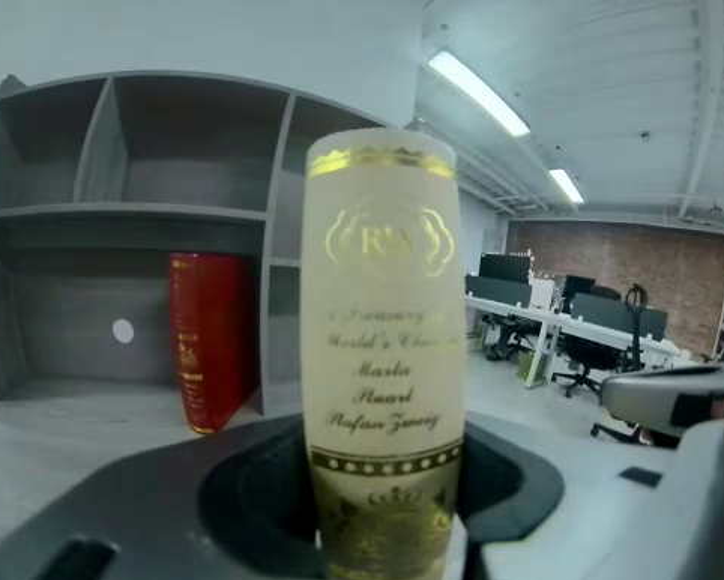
Would the surface at 398,135 be more than 4 centimeters from the camera in this shot? Write 1 for yes and 0 for no.

1

Would the surface at 535,167 be more than 130 centimeters from the camera in this shot? Write 1 for yes and 0 for no.

1

Would the surface at 217,355 be more than 13 centimeters from the camera in this shot? Write 1 for yes and 0 for no.

1

Would the surface at 184,377 be more than 47 centimeters from the camera in this shot? Write 1 for yes and 0 for no.

0

